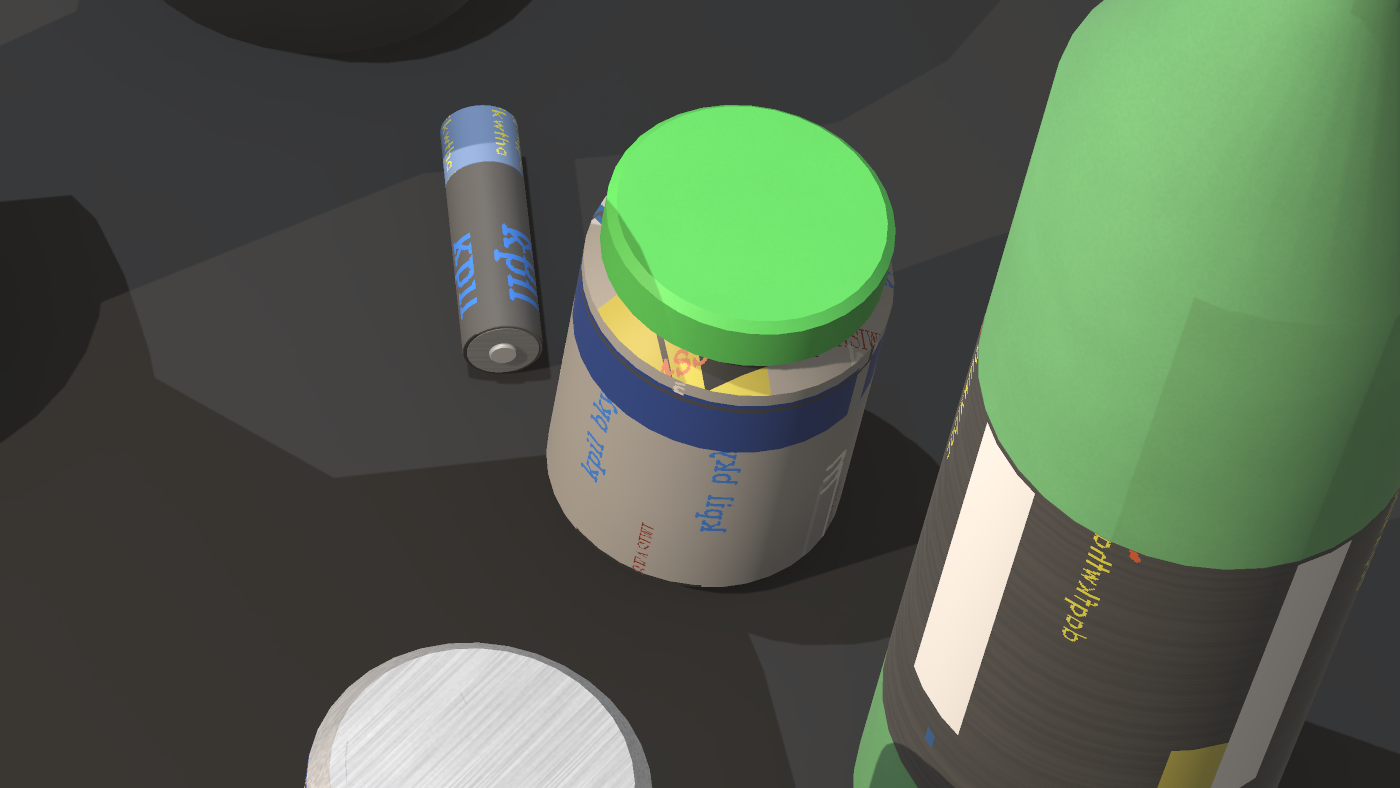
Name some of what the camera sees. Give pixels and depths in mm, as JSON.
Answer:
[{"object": "jar", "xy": [721, 346], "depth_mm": 1111}]

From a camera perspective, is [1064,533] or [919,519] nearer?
[1064,533]

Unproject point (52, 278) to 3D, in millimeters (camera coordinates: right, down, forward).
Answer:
(-148, -26, 1210)

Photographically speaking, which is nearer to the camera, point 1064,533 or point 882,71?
point 1064,533

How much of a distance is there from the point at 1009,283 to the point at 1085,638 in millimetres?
78

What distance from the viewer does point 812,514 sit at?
117.1 centimetres

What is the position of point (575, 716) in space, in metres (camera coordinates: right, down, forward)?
(-0.024, 0.062, 1.012)

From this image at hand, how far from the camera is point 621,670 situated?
3.830 ft

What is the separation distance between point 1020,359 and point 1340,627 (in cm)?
10.6

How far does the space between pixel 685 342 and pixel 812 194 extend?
44 millimetres

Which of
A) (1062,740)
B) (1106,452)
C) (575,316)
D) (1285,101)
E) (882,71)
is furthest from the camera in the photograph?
(882,71)

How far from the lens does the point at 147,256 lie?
1.22 metres

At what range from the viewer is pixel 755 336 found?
1.11 meters

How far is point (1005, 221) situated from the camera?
1.26 metres

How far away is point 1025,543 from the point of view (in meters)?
1.03

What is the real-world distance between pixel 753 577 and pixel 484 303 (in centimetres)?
8.9

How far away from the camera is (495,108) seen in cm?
123.5

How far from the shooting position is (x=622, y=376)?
3.709 ft
